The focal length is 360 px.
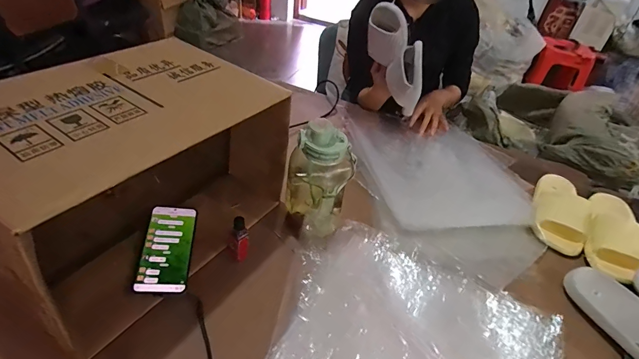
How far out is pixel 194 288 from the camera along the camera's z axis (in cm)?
54.5

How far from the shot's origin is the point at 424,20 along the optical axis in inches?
41.14

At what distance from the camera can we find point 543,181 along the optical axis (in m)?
0.855

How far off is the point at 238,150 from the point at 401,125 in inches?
19.70

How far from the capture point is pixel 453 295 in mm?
556

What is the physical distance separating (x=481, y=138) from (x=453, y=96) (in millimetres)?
170

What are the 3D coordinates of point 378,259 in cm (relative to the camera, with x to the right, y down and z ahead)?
(8.4, 11.4, 51.4)

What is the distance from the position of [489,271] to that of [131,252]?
59.7 centimetres

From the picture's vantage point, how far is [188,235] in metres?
0.589

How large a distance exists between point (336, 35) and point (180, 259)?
43.85 inches

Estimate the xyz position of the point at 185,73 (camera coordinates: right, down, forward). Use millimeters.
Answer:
(-206, -163, 555)

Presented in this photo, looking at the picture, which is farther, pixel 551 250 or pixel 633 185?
pixel 633 185

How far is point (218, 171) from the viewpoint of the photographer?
2.285 feet

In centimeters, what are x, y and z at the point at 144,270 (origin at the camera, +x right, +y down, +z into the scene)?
(-26.0, 13.5, 53.7)

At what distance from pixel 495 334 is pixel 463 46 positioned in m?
0.880

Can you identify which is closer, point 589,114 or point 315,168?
point 315,168

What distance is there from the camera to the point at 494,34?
215.9cm

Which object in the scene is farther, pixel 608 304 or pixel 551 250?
pixel 551 250

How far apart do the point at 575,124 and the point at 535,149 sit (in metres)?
0.146

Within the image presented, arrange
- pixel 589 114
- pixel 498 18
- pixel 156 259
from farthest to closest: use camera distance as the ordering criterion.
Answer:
1. pixel 498 18
2. pixel 589 114
3. pixel 156 259

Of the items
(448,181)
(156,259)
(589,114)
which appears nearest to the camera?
(156,259)

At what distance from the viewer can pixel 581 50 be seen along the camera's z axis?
90.58 inches

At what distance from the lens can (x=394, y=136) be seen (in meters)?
0.945
